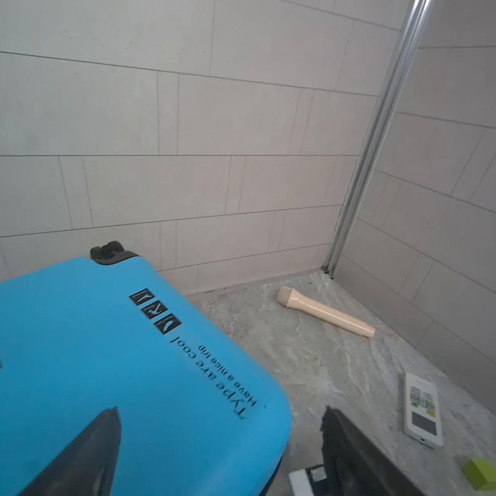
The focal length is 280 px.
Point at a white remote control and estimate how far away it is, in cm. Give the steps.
Position in the image: (422, 407)
Edges: (418, 377), (424, 444)
Span in the image = √((424 − 418)² + (444 − 377)²) = 67 px
True span ≈ 12.4 cm
Distance = focal length × true span / span in the image = 280 × 12.4 / 67 = 51.8 cm
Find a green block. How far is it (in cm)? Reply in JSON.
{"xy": [480, 470], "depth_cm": 41.1}
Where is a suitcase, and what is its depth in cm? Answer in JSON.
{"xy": [75, 385], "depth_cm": 24.5}
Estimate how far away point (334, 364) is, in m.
0.574
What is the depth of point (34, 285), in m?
0.343
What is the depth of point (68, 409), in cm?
22.9
